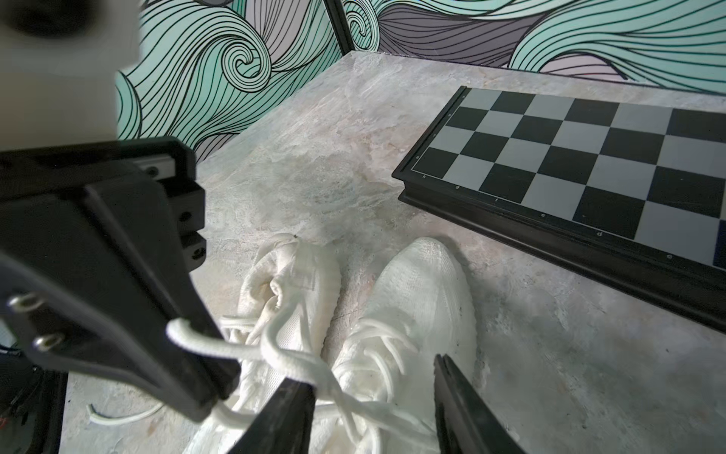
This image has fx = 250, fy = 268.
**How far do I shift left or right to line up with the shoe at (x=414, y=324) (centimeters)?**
3.2 centimeters right

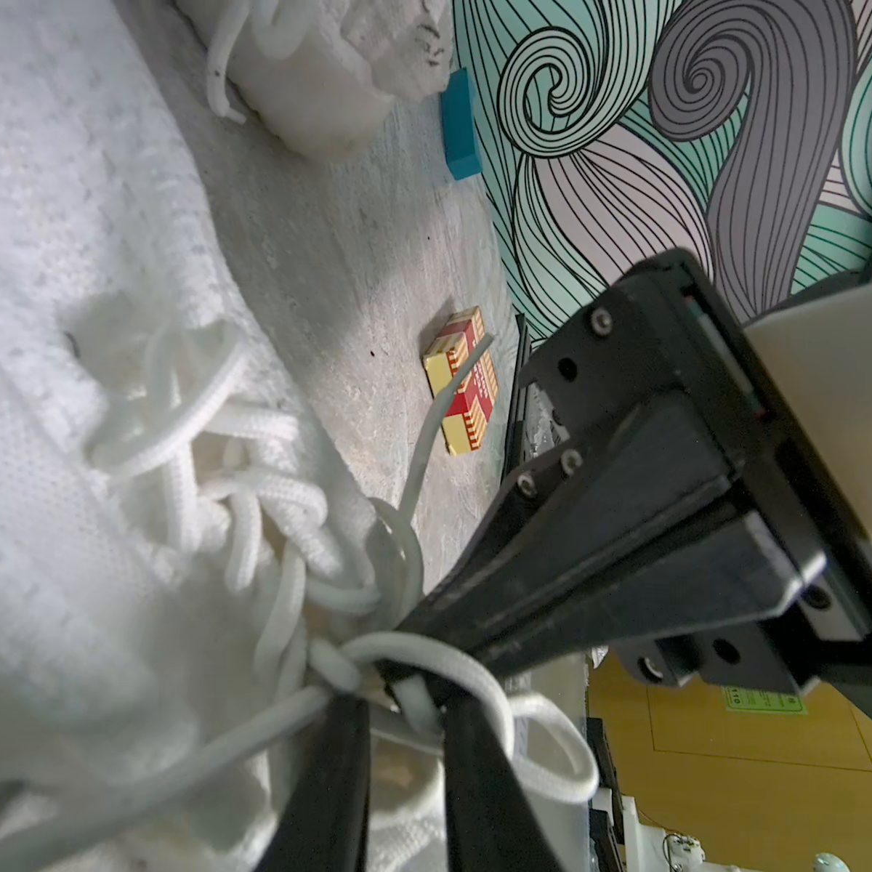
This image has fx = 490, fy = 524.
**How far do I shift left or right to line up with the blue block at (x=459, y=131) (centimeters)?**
4.7 centimeters right

